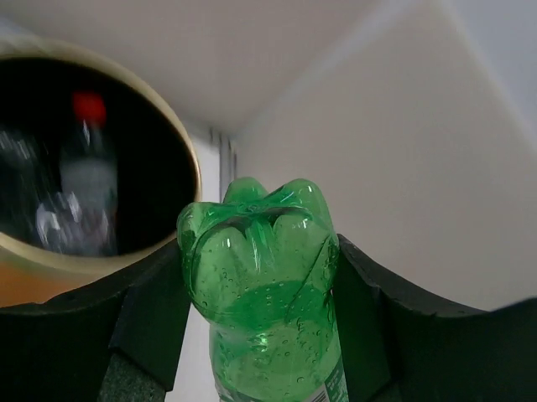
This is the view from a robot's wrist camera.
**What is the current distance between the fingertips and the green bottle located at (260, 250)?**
approximately 48mm

